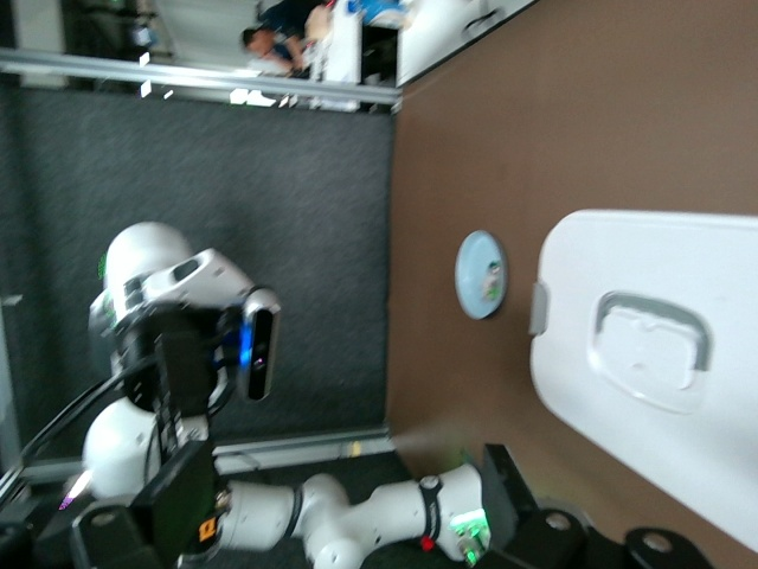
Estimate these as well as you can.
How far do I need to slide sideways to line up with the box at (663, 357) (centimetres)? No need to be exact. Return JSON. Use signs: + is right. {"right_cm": 26}
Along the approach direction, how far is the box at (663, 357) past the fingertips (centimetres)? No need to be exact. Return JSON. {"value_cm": 23}
